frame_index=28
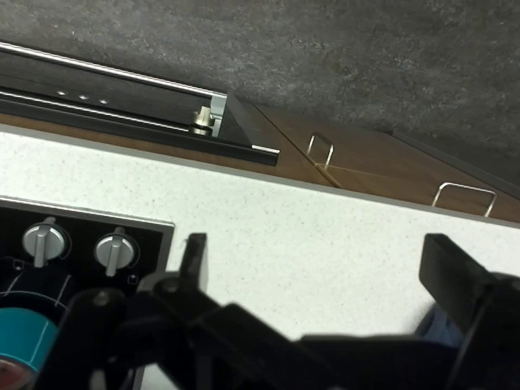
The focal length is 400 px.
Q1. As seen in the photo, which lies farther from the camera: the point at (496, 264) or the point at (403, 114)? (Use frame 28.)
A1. the point at (403, 114)

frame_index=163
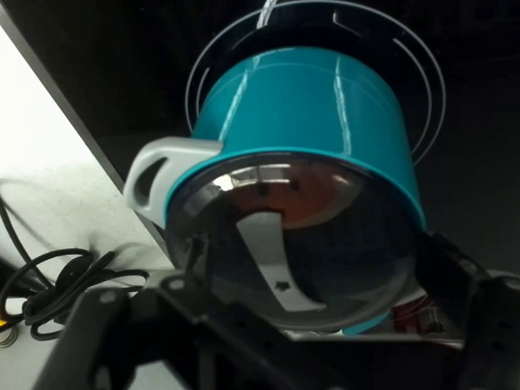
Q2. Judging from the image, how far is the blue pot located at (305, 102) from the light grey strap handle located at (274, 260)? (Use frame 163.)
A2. 61 millimeters

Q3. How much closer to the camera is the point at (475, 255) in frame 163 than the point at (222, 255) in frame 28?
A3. 159 millimeters

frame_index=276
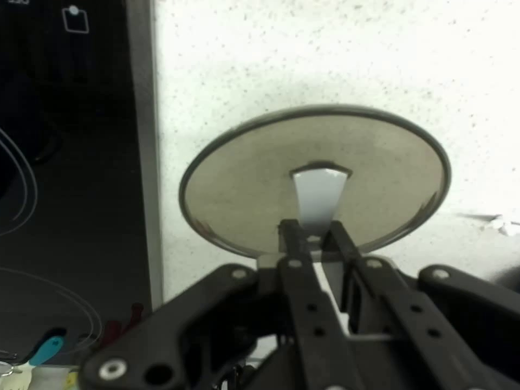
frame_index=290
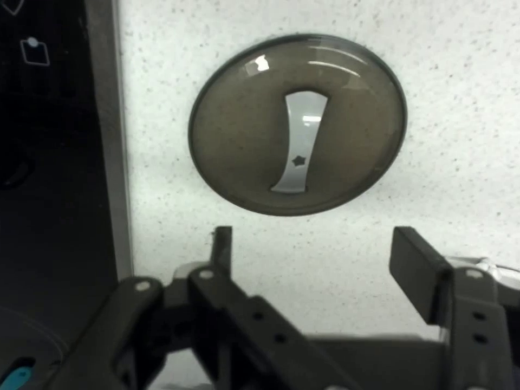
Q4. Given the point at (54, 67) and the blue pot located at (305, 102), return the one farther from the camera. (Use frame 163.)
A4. the point at (54, 67)

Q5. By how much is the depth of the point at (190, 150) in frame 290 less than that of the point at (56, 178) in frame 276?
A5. 46 millimeters

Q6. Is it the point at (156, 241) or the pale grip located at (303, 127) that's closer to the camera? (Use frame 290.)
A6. the pale grip located at (303, 127)

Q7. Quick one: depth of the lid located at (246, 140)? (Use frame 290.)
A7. 200 millimeters

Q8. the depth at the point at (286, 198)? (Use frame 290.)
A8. 224 millimeters

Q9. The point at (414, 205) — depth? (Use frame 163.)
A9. 147 millimeters

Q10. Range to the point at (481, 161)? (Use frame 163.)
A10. 238 millimeters

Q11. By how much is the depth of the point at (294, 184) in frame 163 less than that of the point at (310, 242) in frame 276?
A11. 25 millimeters

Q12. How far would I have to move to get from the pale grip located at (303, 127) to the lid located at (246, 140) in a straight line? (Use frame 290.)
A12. 30 millimeters

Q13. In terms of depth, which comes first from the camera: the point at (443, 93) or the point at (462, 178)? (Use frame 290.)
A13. the point at (443, 93)

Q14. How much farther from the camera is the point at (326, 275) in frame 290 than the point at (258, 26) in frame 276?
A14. 104 millimeters

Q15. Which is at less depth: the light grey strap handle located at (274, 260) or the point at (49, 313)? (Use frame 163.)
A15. the light grey strap handle located at (274, 260)

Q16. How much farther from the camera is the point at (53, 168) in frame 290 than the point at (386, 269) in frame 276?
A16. 86 millimeters

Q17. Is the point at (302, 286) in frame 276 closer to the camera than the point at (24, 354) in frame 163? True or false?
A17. true

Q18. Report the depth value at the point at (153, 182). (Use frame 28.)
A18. 419 millimeters

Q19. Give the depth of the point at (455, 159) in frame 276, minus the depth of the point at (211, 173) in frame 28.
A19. -176 millimeters

